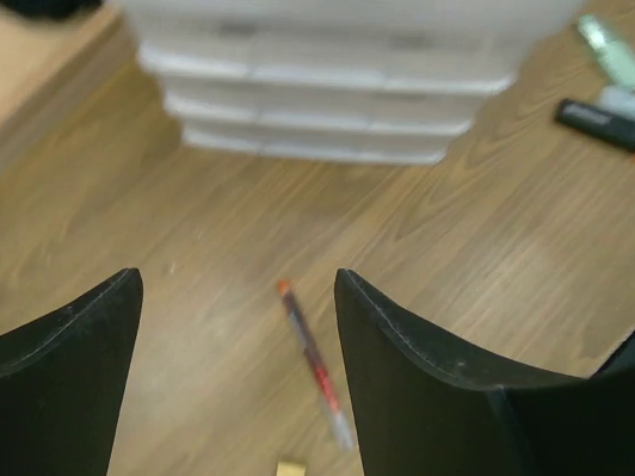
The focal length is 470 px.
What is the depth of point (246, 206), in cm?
42.0
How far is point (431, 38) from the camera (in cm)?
24.4
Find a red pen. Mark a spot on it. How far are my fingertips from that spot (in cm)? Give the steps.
Where the fingertips would meet: pixel (237, 279), depth ≈ 14.9 cm
Red pen: pixel (340, 424), depth ≈ 37.3 cm
Forward = object depth - fingertip depth = 37.3 - 14.9 = 22.4 cm
Right of the fingertips ≈ 7.3 cm
Down from the fingertips ≈ 14.5 cm
Straight-line distance = √(forward² + right² + down²) = √(22.4² + 7.3² + 14.5²) = 27.7 cm
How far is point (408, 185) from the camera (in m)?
0.415
